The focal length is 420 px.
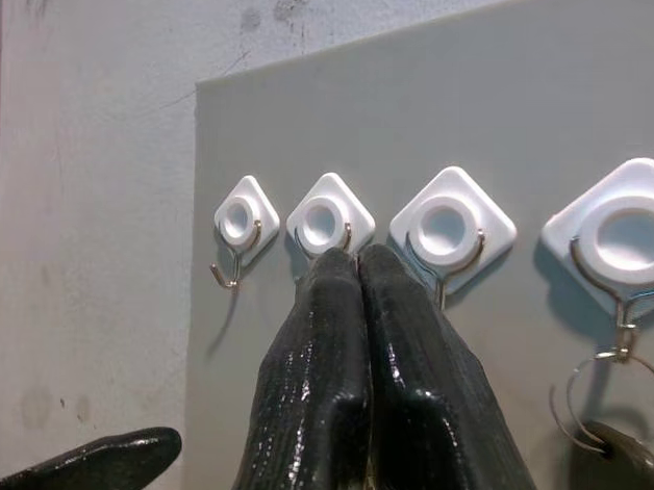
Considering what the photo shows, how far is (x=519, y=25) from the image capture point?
0.507 feet

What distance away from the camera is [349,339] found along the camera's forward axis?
64mm

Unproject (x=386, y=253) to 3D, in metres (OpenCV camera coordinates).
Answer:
(0.013, 0.002, 0.095)

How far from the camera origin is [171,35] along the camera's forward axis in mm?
289

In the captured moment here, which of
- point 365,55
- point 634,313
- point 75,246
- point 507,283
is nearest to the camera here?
point 634,313

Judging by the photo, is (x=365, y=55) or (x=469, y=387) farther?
(x=365, y=55)

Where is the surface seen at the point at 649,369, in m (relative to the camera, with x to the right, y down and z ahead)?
(0.101, 0.039, 0.131)

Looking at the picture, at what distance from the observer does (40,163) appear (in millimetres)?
430

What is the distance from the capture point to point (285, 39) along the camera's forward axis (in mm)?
228

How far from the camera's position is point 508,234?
156mm

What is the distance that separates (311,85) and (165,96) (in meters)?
0.136

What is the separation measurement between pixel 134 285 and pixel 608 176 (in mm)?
317

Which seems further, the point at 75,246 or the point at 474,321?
the point at 75,246

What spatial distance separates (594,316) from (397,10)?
0.150m

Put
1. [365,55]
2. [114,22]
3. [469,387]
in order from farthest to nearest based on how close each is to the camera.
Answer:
[114,22] → [365,55] → [469,387]

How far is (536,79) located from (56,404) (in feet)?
1.609

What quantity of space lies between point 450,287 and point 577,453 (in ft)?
0.229

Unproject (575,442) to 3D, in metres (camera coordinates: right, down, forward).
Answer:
(0.085, 0.068, 0.144)

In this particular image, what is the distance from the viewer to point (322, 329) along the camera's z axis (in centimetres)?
6.6

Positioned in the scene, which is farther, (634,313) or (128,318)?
(128,318)

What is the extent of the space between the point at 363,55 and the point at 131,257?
0.243 m

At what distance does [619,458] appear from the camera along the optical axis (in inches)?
5.17

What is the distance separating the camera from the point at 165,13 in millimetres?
292
